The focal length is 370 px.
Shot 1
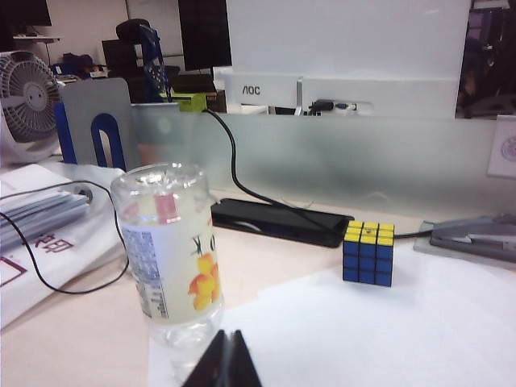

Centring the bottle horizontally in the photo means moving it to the right.
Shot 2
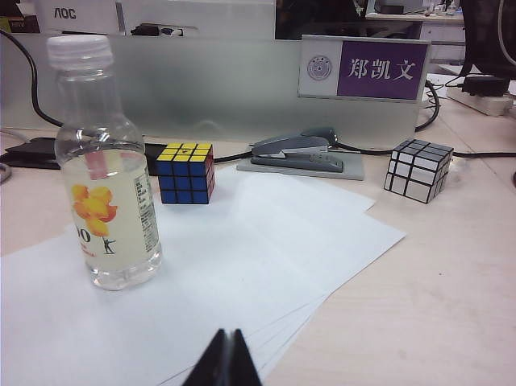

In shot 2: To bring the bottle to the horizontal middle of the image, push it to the right.
